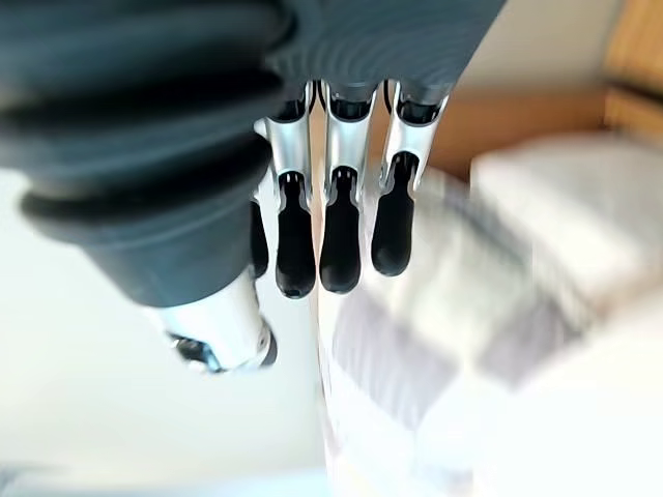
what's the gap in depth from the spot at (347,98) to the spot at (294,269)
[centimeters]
about 2.8 centimeters
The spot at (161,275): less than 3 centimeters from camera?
no
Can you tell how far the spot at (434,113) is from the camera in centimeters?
about 11.5 centimeters
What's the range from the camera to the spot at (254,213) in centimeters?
about 10.6 centimeters
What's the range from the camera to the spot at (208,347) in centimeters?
about 9.9 centimeters
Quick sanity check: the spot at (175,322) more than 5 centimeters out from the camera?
yes
